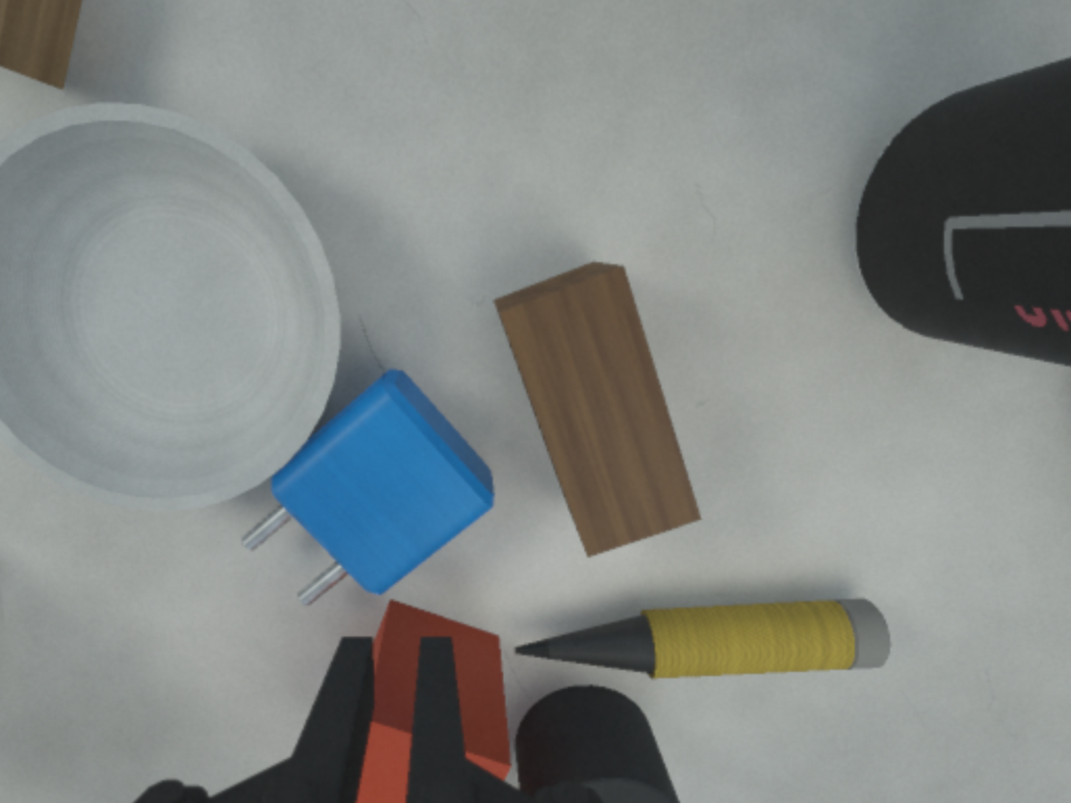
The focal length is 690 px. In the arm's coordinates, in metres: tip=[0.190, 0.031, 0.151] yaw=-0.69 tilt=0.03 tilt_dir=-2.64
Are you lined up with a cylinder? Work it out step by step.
Cylinder: at (612, 764)
Going straight down, the gripper lands at: (416, 547)
Gap right in the picture ≈ 0.045 m
Gap up in the picture ≈ -0.039 m
Picture right, in the arm's axes = (cos(yaw), sin(yaw)) = (cos(-0.69), sin(-0.69)) = (0.771, -0.637)
Picture up, in the arm's axes = (-sin(yaw), cos(yaw)) = (0.637, 0.771)
Move = gap right * picture right + gap up * picture up = 0.045 * (0.771, -0.637) + (-0.039) * (0.637, 0.771) = (0.010, -0.059) m
New position = tip + move = (0.190, 0.031) + (0.010, -0.059) = (0.200, -0.028) m
Distance to move = sqrt(0.010^2 + (-0.059)^2) = 0.060 m
Lined up (within 0.02 m)? 0.060 >= 0.02, so no
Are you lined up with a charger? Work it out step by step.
Charger: at (379, 487)
Going straight down, the gripper lands at: (416, 547)
Gap right in the picture ≈ -0.006 m
Gap up in the picture ≈ 0.025 m
Picture right, in the arm's axes = (cos(yaw), sin(yaw)) = (cos(-0.69), sin(-0.69)) = (0.771, -0.637)
Picture up, in the arm's axes = (-sin(yaw), cos(yaw)) = (0.637, 0.771)
Move = gap right * picture right + gap up * picture up = -0.006 * (0.771, -0.637) + 0.025 * (0.637, 0.771) = (0.011, 0.023) m
New position = tip + move = (0.190, 0.031) + (0.011, 0.023) = (0.201, 0.054) m
Distance to move = sqrt(0.011^2 + 0.023^2) = 0.025 m
Lined up (within 0.02 m)? 0.025 >= 0.02, so no
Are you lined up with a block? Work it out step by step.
Block: at (394, 737)
Going straight down, the gripper lands at: (416, 547)
Gap right in the picture ≈ -0.002 m
Gap up in the picture ≈ -0.018 m
Picture right, in the arm's axes = (cos(yaw), sin(yaw)) = (cos(-0.69), sin(-0.69)) = (0.771, -0.637)
Picture up, in the arm's axes = (-sin(yaw), cos(yaw)) = (0.637, 0.771)
Move = gap right * picture right + gap up * picture up = -0.002 * (0.771, -0.637) + (-0.018) * (0.637, 0.771) = (-0.013, -0.013) m
New position = tip + move = (0.190, 0.031) + (-0.013, -0.013) = (0.177, 0.018) m
Distance to move = sqrt((-0.013)^2 + (-0.013)^2) = 0.018 m
Lined up (within 0.02 m)? 0.018 < 0.02, so yes
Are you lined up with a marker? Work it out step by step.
Marker: at (730, 639)
Going straight down, the gripper lands at: (416, 547)
Gap right in the picture ≈ 0.075 m
Gap up in the picture ≈ -0.016 m
Picture right, in the arm's axes = (cos(yaw), sin(yaw)) = (cos(-0.69), sin(-0.69)) = (0.771, -0.637)
Picture up, in the arm's axes = (-sin(yaw), cos(yaw)) = (0.637, 0.771)
Move = gap right * picture right + gap up * picture up = 0.075 * (0.771, -0.637) + (-0.016) * (0.637, 0.771) = (0.048, -0.060) m
New position = tip + move = (0.190, 0.031) + (0.048, -0.060) = (0.238, -0.029) m
Distance to move = sqrt(0.048^2 + (-0.060)^2) = 0.077 m
Lined up (within 0.02 m)? 0.077 >= 0.02, so no
